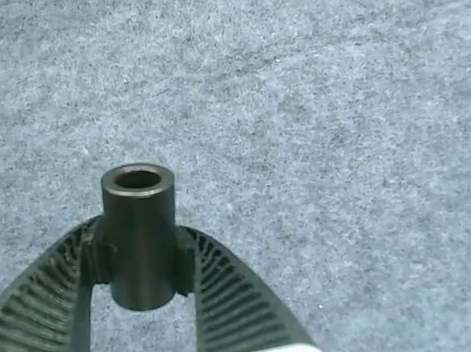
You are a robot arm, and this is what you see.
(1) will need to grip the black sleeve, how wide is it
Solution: 2 centimetres.
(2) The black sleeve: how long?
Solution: 4 centimetres.
